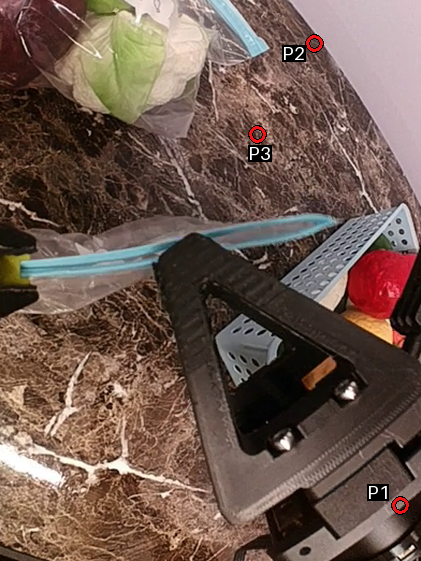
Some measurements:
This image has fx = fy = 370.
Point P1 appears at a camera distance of 8.0 centimetres.
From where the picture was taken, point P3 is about 36.7 centimetres away.
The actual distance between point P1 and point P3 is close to 36.0 centimetres.
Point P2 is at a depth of 44.2 centimetres.
